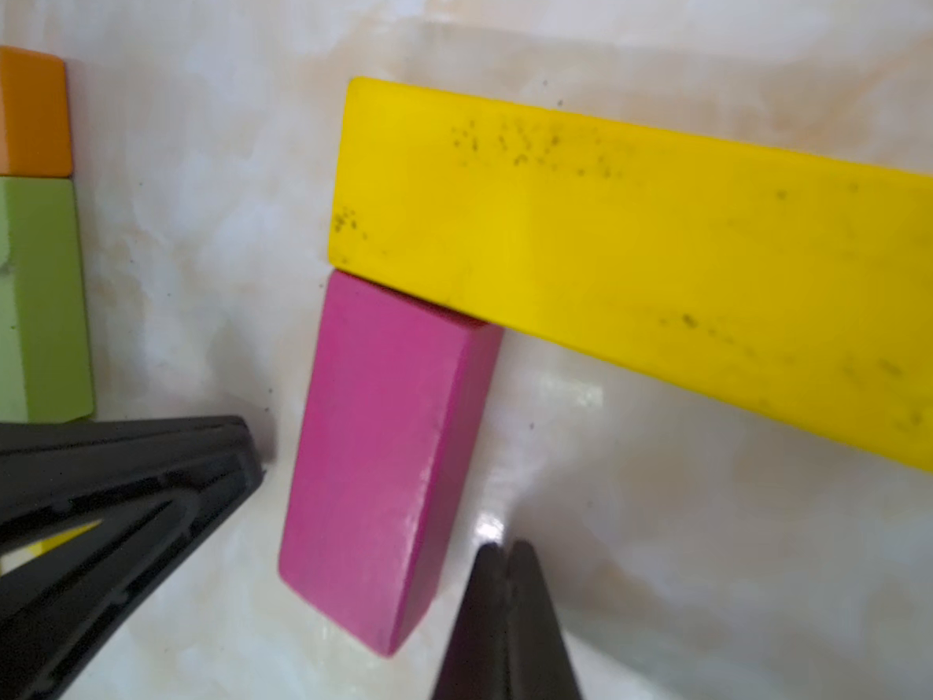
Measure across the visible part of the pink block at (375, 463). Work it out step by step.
Physical size ≈ 5.9 cm
Edge pixels: (335, 621), (417, 300)
Apparent size = √((417 - 335)² + (621 - 300)²) = 331 px
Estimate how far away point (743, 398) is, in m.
0.07
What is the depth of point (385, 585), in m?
0.09
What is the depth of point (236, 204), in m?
0.12
